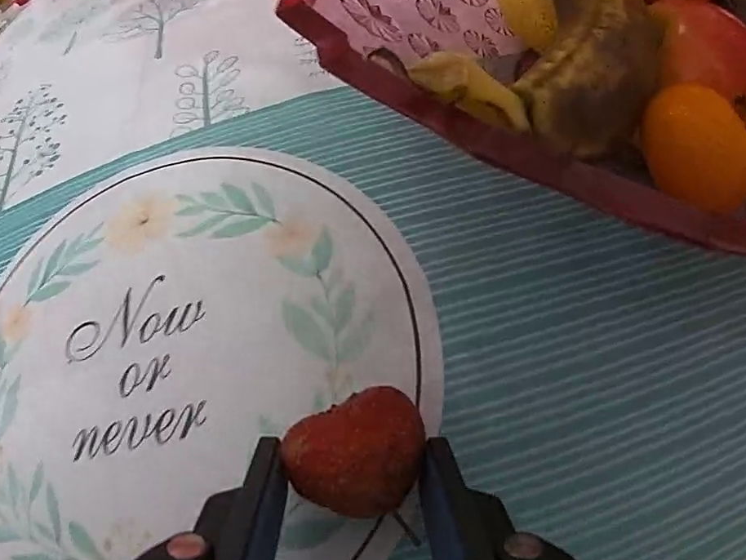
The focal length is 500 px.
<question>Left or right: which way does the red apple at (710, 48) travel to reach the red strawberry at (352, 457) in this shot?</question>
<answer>left</answer>
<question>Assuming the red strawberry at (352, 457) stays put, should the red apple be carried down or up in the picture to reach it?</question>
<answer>down</answer>
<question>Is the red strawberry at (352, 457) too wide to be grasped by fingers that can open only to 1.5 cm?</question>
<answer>Yes.</answer>
